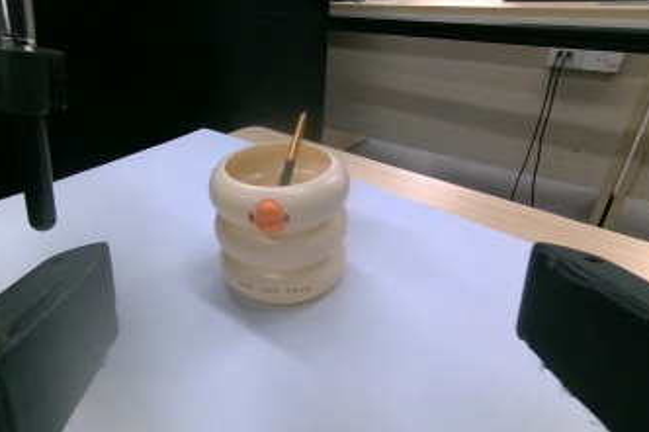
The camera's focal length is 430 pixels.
(1) For a two-finger grasp, how wide is the cup at (280,225)?
Solution: 9.4 centimeters
(2) Which is the more faraway one, the makeup brush at (302,124) or the cup at (280,225)?
Solution: the makeup brush
(3) how far is the cup at (280,225) from the makeup brush at (302,124) in real life
Solution: 10.1 centimeters
